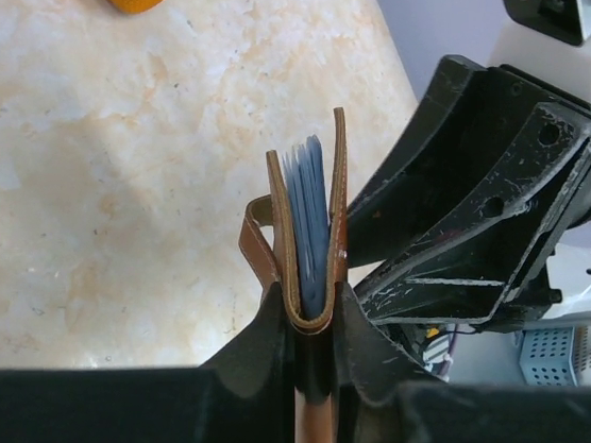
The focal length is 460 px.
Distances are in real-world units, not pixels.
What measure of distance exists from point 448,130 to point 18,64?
0.233m

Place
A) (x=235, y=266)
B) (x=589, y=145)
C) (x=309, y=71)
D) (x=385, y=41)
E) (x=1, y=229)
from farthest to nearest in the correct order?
1. (x=385, y=41)
2. (x=309, y=71)
3. (x=235, y=266)
4. (x=1, y=229)
5. (x=589, y=145)

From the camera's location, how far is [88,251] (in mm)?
267

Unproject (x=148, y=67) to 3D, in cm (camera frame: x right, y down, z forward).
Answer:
(-10.2, -10.7, 32.6)

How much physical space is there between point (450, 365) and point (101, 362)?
450 mm

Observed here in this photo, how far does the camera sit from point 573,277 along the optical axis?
415 millimetres

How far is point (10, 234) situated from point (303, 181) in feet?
0.601

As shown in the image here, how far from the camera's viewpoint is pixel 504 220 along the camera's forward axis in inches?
7.59

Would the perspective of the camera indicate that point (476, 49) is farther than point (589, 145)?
Yes

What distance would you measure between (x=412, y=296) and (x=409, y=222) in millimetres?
36

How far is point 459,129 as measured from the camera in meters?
0.202

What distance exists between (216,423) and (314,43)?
0.501 metres

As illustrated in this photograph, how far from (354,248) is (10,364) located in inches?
6.95

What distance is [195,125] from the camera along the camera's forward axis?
347mm

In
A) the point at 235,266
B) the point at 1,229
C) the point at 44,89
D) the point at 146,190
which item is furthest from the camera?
the point at 235,266

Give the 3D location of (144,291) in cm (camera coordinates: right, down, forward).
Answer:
(-9.4, 4.4, 28.7)

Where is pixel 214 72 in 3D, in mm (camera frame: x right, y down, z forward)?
(-65, -119, 373)

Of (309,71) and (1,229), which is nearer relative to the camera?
(1,229)

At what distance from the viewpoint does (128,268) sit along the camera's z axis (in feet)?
0.927

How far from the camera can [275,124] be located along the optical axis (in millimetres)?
419

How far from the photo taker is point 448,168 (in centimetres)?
20.9

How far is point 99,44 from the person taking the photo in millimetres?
301

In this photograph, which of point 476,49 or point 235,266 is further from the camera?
point 476,49
